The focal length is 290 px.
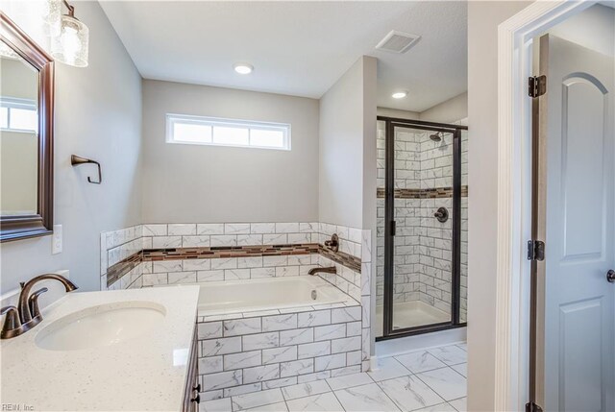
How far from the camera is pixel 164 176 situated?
289cm

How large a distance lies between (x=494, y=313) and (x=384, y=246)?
4.74 feet

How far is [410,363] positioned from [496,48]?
2.35 meters

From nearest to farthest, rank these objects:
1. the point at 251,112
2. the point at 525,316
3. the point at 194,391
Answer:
the point at 194,391, the point at 525,316, the point at 251,112

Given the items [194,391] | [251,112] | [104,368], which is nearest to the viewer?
[104,368]

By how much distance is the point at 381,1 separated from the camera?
1750mm

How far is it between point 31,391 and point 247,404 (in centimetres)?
156

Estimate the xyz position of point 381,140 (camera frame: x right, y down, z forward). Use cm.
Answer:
(69, -62, 273)

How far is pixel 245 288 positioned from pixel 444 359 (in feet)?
6.41

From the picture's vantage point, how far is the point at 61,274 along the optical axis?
138 centimetres

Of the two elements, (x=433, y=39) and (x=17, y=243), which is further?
(x=433, y=39)

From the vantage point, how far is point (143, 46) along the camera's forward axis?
7.40 feet

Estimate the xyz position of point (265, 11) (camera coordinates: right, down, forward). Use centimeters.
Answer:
(-26, -124, 183)

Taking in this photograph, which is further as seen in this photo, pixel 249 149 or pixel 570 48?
pixel 249 149

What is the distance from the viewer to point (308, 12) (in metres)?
1.85

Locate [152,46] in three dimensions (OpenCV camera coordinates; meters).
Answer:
(-1.21, -1.24, 2.26)

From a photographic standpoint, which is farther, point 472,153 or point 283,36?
point 283,36

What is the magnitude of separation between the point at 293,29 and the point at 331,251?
76.7 inches

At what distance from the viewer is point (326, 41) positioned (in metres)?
2.18

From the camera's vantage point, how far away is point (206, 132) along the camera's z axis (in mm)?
3064

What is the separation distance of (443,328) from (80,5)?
143 inches

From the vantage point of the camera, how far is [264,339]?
2.11 metres

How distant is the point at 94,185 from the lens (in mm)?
1761
